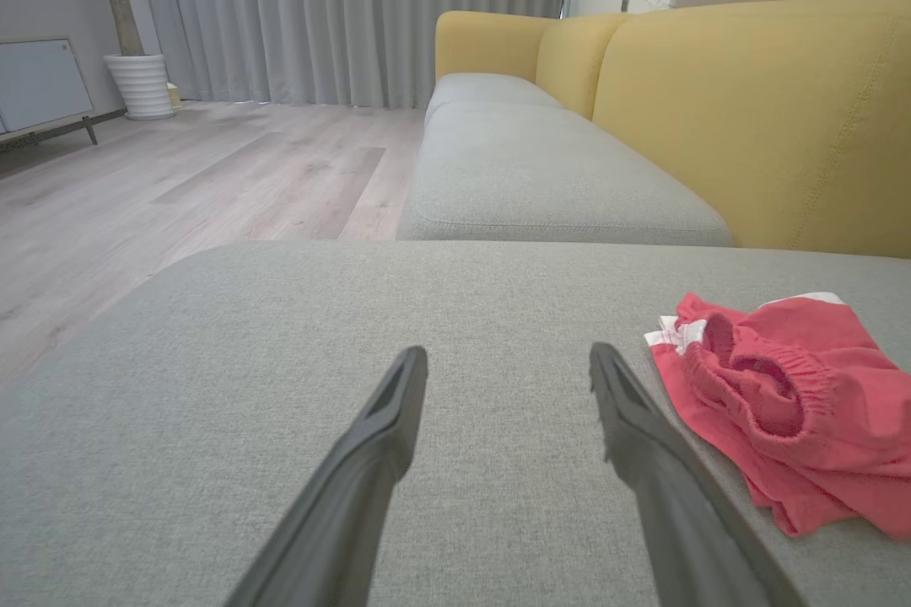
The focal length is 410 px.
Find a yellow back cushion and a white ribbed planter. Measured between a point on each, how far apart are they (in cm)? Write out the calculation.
Yellow back cushion: pixel (819, 108), depth ≈ 57.7 cm
White ribbed planter: pixel (140, 77), depth ≈ 243.6 cm
Offset in the image plane ≈ 298.7 cm
Depth offset = 243.6 - 57.7 = 185.9 cm
Total distance = √(offset in the image plane² + depth offset²) = √(298.7² + 185.9²) = 351.8 cm
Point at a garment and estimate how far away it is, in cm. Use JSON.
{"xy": [849, 448], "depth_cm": 19.2}
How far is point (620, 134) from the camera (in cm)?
126.0
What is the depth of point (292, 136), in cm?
234.5
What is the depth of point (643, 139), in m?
1.111
